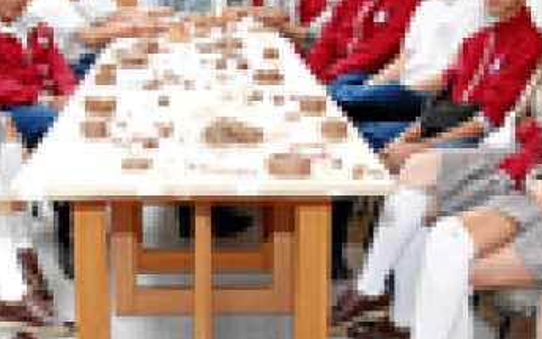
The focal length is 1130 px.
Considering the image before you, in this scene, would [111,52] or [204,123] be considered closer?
[204,123]

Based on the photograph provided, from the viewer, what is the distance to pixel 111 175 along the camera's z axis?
2.24 metres

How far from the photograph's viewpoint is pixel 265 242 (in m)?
3.96

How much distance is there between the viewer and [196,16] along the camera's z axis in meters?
6.46

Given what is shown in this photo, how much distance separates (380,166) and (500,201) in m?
0.40

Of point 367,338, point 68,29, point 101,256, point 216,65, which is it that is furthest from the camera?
point 68,29

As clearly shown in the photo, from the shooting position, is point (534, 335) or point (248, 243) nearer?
point (534, 335)

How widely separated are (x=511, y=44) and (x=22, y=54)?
1793 mm

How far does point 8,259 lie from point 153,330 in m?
0.56

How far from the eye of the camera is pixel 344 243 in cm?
390

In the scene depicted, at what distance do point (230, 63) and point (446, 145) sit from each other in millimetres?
1022

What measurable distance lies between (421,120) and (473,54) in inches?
10.2

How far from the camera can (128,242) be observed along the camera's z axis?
10.7 ft

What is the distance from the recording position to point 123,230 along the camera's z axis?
3.27 metres

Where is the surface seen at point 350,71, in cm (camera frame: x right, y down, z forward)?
(35, -43, 508)

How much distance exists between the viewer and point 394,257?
3066 millimetres

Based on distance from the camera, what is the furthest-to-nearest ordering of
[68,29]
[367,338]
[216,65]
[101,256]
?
[68,29]
[216,65]
[367,338]
[101,256]

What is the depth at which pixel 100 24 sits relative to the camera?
235 inches

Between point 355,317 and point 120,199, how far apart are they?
121 cm

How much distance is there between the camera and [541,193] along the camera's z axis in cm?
248

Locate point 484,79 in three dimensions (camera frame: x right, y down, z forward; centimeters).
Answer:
(65, -27, 357)

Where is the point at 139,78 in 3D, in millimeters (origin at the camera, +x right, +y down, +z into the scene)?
(-438, -303, 3784)

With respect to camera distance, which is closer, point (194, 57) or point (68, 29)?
point (194, 57)
